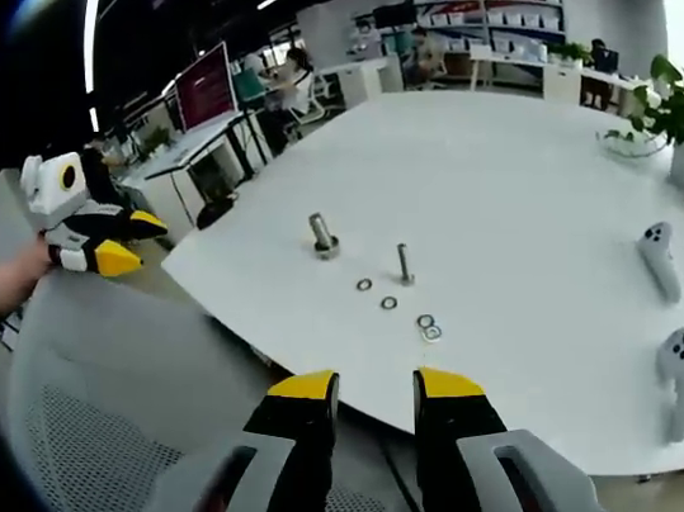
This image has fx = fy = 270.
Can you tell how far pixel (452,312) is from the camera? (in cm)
27.2 centimetres

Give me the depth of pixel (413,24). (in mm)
3352 millimetres

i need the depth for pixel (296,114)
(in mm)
2581 millimetres

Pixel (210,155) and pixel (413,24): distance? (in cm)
421.0 centimetres

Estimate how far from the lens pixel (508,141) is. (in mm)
509 millimetres

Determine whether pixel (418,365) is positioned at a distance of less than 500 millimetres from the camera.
Yep

